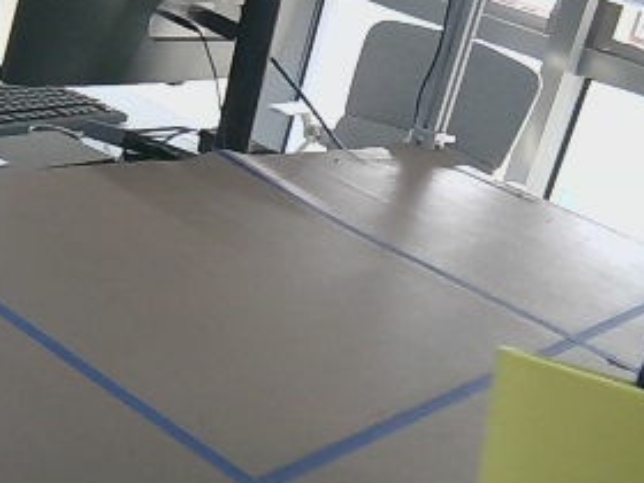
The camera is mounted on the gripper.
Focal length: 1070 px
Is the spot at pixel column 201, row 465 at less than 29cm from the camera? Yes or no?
no
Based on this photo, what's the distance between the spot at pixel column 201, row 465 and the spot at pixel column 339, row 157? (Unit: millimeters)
683mm
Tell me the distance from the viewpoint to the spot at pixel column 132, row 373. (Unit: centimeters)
60.1cm
